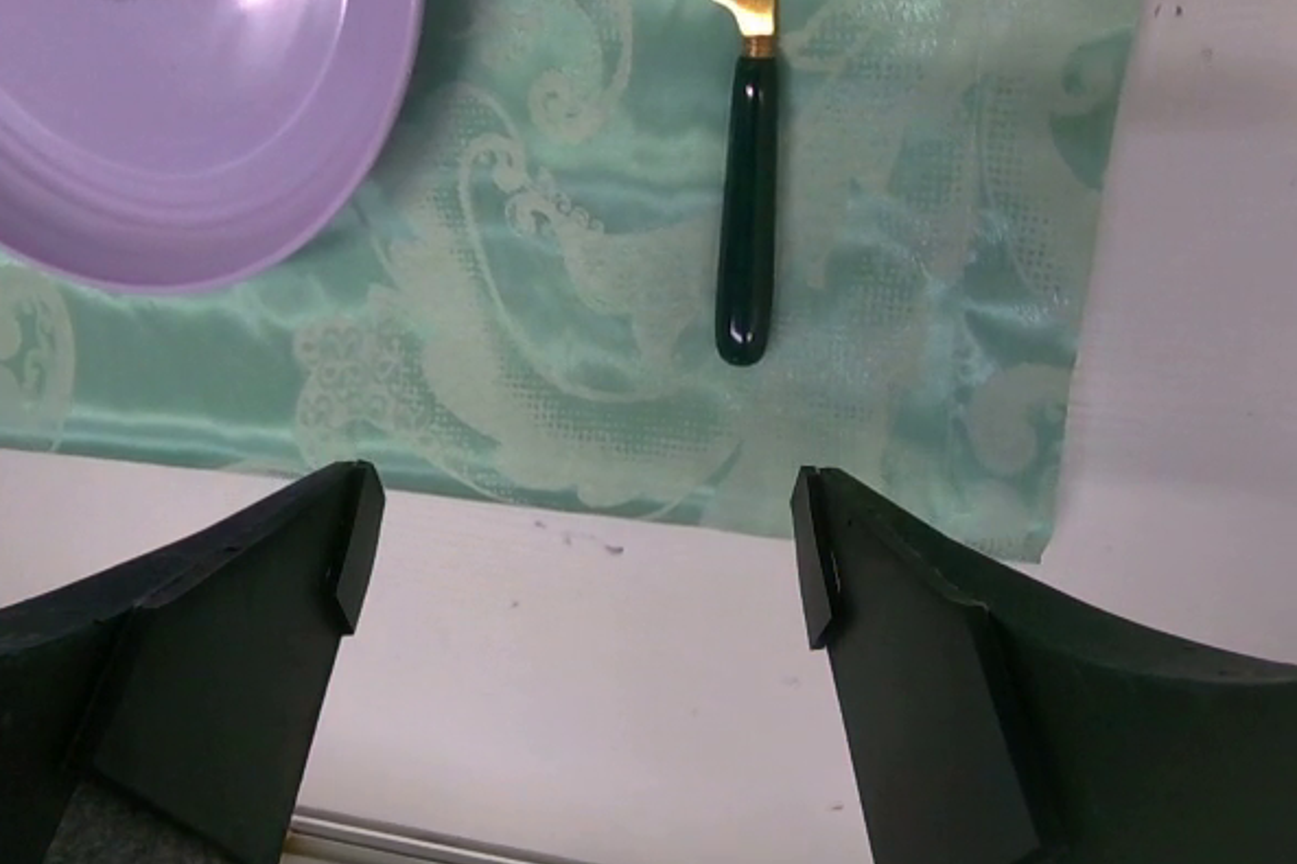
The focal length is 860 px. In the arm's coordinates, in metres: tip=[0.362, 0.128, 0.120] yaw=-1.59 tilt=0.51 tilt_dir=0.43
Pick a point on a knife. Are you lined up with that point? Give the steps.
Knife: pixel (749, 184)
Spot straight below the gripper: (683, 297)
Gap right in the picture ≈ 0.016 m
Gap up in the picture ≈ 0.034 m
Picture right, in the arm's axes = (cos(yaw), sin(yaw)) = (cos(-1.59), sin(-1.59)) = (-0.019, -1.000)
Picture up, in the arm's axes = (-sin(yaw), cos(yaw)) = (1.000, -0.019)
Move = gap right × picture right + gap up × picture up = 0.016 × (-0.019, -1.000) + 0.034 × (1.000, -0.019) = (0.034, -0.017) m
Goal = tip + move = (0.362, 0.128) + (0.034, -0.017) = (0.396, 0.111) m
Length of the move = √(0.034² + (-0.017)²) = 0.038 m
Lined up (within 0.02 m)? 0.038 ≥ 0.02, so no
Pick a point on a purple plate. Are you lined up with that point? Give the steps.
Purple plate: pixel (162, 53)
Spot straight below the gripper: (683, 297)
Gap right in the picture ≈ -0.150 m
Gap up in the picture ≈ 0.063 m
Picture right, in the arm's axes = (cos(yaw), sin(yaw)) = (cos(-1.59), sin(-1.59)) = (-0.019, -1.000)
Picture up, in the arm's axes = (-sin(yaw), cos(yaw)) = (1.000, -0.019)
Move = gap right × picture right + gap up × picture up = -0.150 × (-0.019, -1.000) + 0.063 × (1.000, -0.019) = (0.066, 0.149) m
Goal = tip + move = (0.362, 0.128) + (0.066, 0.149) = (0.428, 0.277) m
Length of the move = √(0.066² + 0.149²) = 0.163 m
Lined up (within 0.02 m)? 0.163 ≥ 0.02, so no
